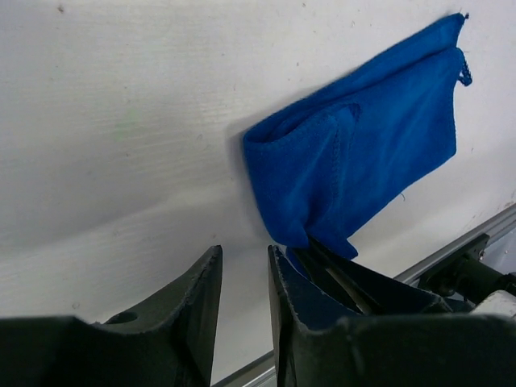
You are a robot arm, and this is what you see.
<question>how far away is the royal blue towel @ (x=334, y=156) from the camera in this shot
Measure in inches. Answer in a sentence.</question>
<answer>I'd estimate 8.6 inches.</answer>
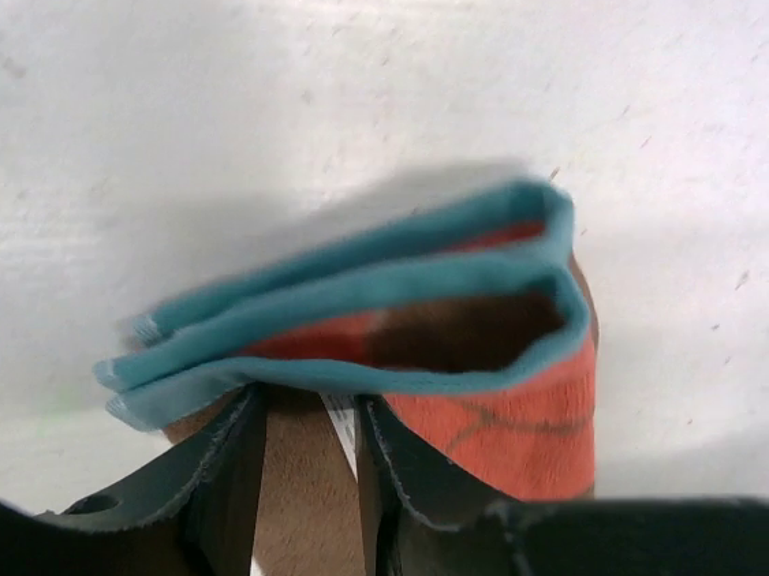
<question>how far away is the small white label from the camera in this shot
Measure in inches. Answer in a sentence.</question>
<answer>I'd estimate 6.4 inches.</answer>
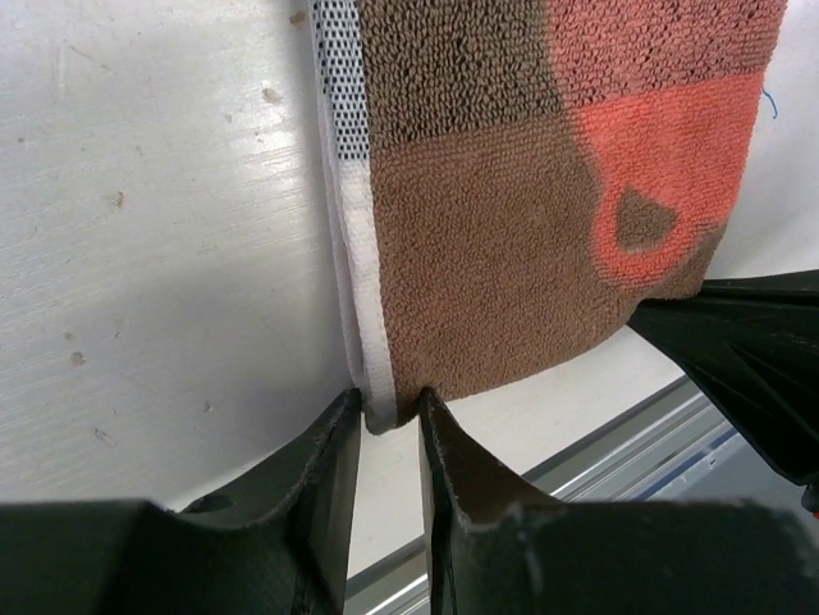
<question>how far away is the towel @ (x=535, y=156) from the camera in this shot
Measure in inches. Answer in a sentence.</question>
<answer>I'd estimate 5.3 inches.</answer>
